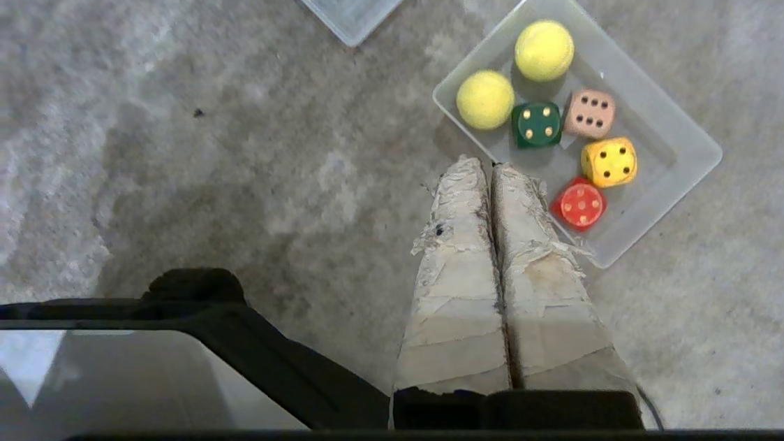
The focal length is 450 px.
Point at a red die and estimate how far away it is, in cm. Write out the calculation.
Location: (579, 203)
Opposite edges: (565, 224), (594, 187)
Span in pixels = √((594 - 565)² + (224 - 187)²) = 47 px
True span ≈ 5.2 cm
Depth = focal length × true span / span in pixels = 450 × 5.2 / 47 = 49.8 cm
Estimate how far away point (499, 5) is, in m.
0.541
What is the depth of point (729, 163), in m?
0.531
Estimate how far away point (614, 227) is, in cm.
54.2
